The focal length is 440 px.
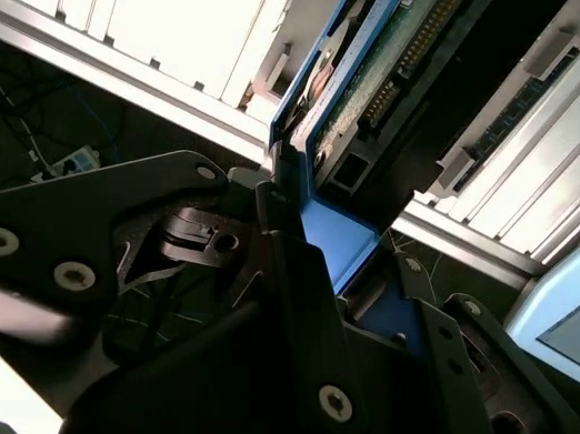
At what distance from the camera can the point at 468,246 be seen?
445 millimetres

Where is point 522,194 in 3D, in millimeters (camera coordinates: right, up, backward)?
(219, 21, -415)

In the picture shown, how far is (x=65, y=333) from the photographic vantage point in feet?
0.210

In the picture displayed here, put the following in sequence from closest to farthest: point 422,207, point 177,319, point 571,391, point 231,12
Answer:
point 231,12 < point 422,207 < point 177,319 < point 571,391

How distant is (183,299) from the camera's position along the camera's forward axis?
1.516 m

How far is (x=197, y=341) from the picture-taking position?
7.3cm

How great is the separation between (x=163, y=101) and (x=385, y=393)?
1.141 ft

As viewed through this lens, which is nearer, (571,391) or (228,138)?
(228,138)

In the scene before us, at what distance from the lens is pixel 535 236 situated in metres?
0.437

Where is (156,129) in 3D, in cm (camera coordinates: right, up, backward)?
(-38.9, 25.5, -127.1)

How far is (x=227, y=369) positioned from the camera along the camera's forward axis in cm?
7.1

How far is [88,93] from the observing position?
4.016 ft

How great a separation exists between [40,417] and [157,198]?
46mm

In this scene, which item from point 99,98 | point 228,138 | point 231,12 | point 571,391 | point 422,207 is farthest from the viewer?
point 571,391

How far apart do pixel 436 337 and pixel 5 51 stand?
1423 mm

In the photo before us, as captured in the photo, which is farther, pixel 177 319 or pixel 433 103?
pixel 177 319

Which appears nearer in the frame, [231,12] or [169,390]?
[169,390]

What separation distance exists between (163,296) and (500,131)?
1334 millimetres

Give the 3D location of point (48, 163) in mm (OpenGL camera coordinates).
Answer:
(-738, 163, -1326)

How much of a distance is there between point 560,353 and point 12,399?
53.4cm

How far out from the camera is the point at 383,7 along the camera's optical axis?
0.144 metres

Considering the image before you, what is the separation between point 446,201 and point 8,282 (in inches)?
15.99

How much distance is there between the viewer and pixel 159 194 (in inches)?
3.70
